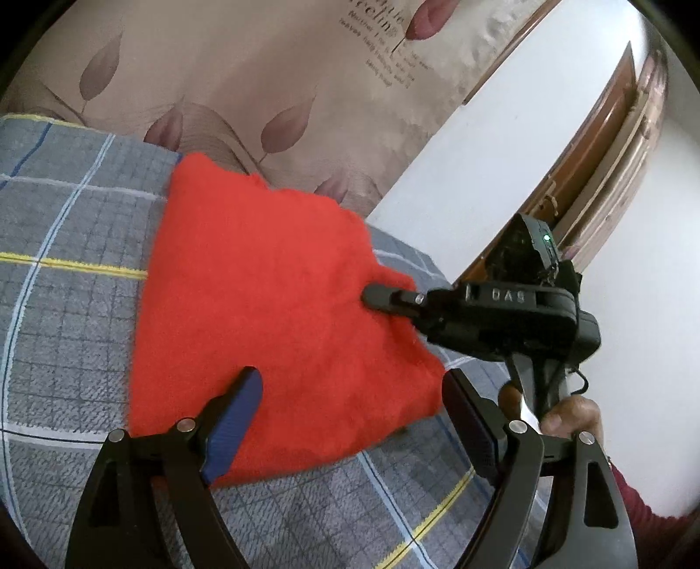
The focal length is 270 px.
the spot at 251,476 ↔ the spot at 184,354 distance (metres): 0.065
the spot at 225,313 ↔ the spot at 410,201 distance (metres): 0.473
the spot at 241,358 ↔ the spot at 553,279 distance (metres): 0.201
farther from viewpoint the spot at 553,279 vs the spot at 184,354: spot at 553,279
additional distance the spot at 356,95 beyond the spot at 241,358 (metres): 0.174
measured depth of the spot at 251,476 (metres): 0.099
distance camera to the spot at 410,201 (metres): 0.514
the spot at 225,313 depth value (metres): 0.128
